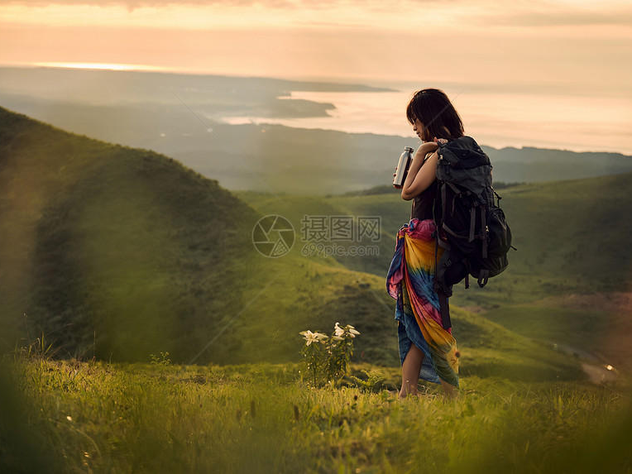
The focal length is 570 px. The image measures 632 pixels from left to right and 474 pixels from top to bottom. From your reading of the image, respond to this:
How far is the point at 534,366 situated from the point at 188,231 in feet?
59.9

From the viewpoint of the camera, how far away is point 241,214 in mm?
32444

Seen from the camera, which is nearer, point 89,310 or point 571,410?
point 571,410

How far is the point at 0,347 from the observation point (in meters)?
5.40

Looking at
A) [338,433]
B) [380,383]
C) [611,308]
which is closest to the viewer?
[338,433]

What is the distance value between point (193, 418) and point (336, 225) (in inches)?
1977

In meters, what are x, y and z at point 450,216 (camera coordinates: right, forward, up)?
(1.24, 5.27, 0.19)

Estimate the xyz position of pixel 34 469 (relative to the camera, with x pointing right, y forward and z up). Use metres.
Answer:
(-1.72, 3.49, -1.42)

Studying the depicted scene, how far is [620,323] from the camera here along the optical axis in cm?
3137

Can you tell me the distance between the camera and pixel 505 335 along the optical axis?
25.5m

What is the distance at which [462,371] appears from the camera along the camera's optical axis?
1895cm

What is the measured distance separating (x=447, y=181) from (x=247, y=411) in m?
2.67

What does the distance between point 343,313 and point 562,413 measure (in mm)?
18182

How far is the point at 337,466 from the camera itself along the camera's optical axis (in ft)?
11.8

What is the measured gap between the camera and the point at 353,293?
937 inches

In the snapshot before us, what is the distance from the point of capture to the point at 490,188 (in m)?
5.33

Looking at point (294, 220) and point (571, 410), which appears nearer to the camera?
point (571, 410)

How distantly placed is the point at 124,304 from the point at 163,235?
593 cm

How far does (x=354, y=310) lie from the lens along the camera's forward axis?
22.5 meters

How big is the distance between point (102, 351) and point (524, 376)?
15195 mm

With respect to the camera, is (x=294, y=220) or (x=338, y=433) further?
(x=294, y=220)

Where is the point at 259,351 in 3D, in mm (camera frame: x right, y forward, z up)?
(-2035, 20534, -4131)

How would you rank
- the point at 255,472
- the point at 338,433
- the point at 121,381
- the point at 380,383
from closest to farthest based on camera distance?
the point at 255,472
the point at 338,433
the point at 121,381
the point at 380,383
